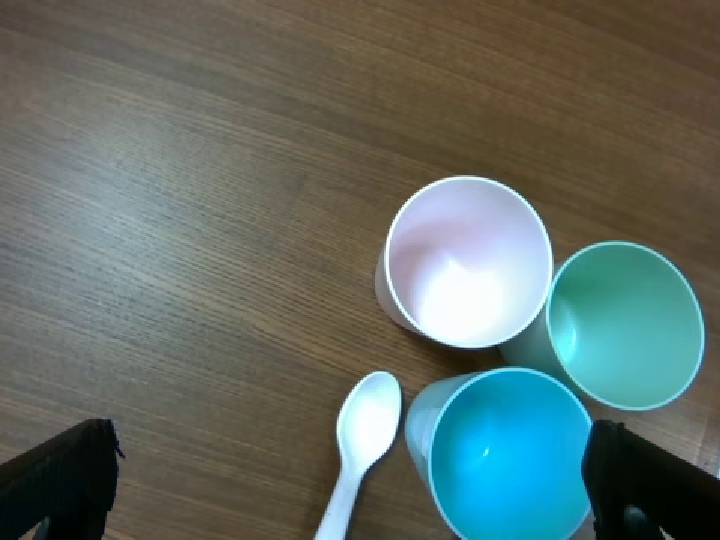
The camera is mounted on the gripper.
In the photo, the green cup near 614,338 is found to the right of the gripper.
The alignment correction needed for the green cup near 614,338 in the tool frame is 143 mm right and 77 mm down.
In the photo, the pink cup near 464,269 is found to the right of the gripper.
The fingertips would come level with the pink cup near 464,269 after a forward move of 189 mm.
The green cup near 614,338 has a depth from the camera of 265 mm.
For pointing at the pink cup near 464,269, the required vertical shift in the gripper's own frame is down.
